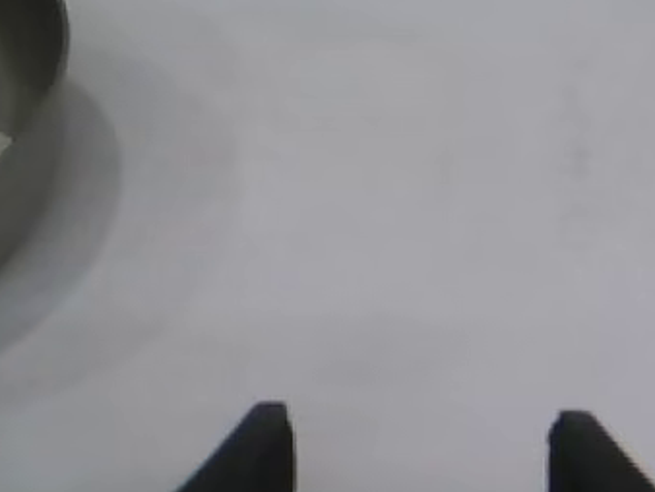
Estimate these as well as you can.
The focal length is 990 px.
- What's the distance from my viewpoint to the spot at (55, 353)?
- 26.2 cm
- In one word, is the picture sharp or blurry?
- Blurry
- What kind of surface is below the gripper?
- A plain, whitish-grey surface
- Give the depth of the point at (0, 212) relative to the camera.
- 24.3 cm
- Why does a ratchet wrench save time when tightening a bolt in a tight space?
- It can swing back without turning the bolt, so you don't have to lift it off and refit it after each stroke.
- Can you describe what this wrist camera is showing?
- The view is mostly an empty, pale surface. Part of a grey, rounded object with a raised rim shows at the upper left, casting a soft shadow. Two dark gripper fingertips reach in from the bottom edge.
